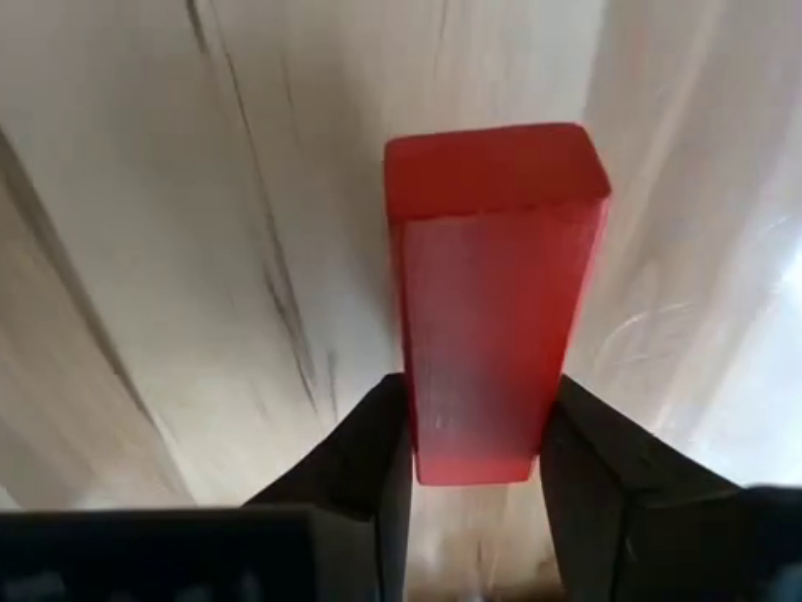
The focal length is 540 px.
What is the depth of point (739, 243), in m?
0.112
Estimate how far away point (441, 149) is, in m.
0.065
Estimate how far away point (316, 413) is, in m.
0.136
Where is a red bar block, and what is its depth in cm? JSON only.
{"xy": [498, 191], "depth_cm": 6.0}
